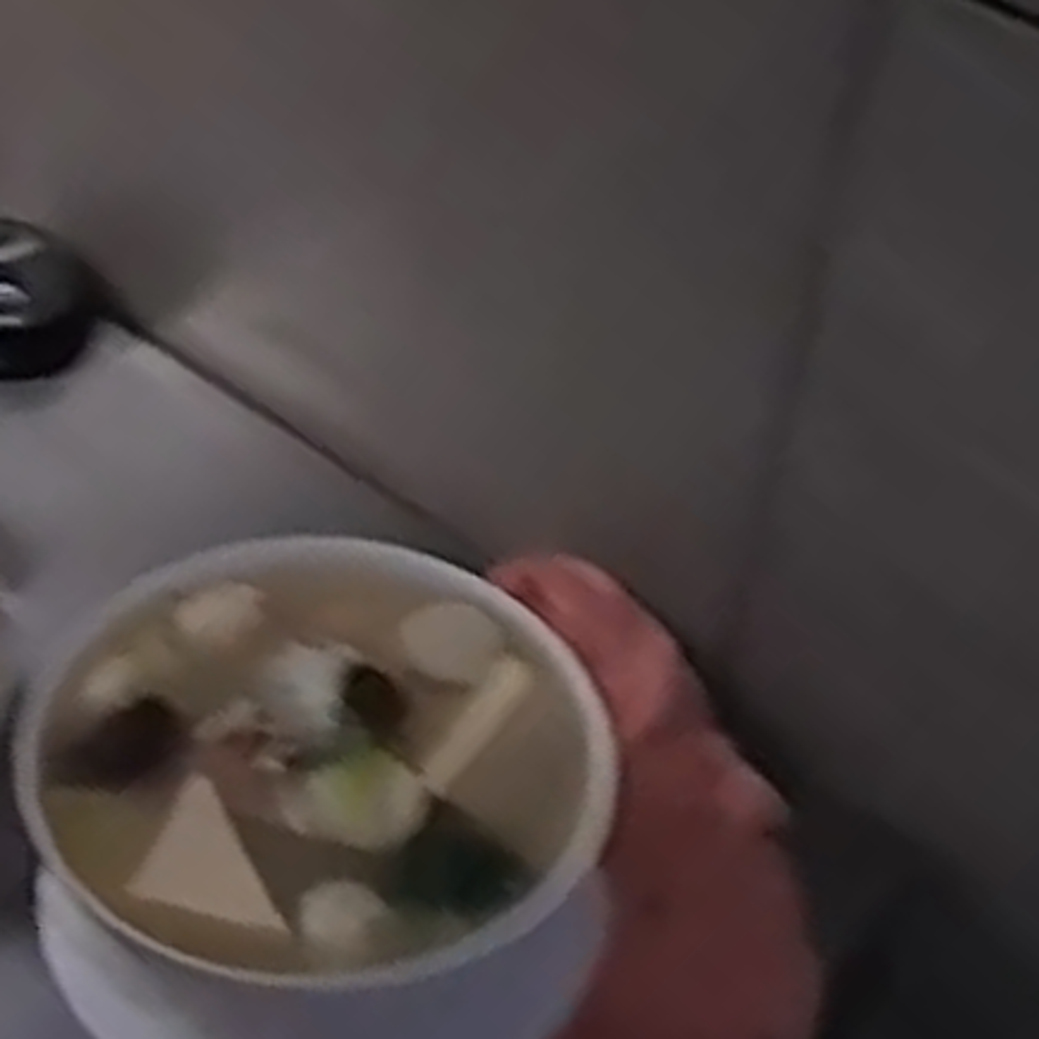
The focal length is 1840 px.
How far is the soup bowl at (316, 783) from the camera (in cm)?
62.9
